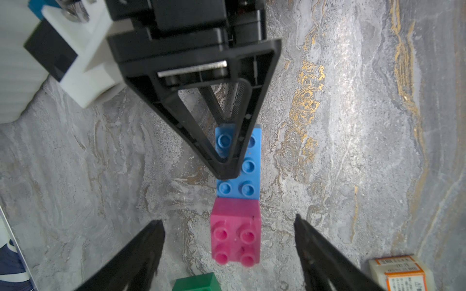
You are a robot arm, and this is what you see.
What's the spatial distance between the pink lego brick at x=235, y=216 and the long green brick at x=203, y=280? A rough figure will do. Answer in a sentence. My estimate is 20 cm.
Which of the long green brick at x=203, y=280 and the pink lego brick at x=235, y=216 is the camera farther from? Answer in a sentence. The long green brick is the farther one.
For my lab report, what is the width of the pink lego brick at x=235, y=216? A rough figure will do. Tell me briefly. Just about 3 cm.
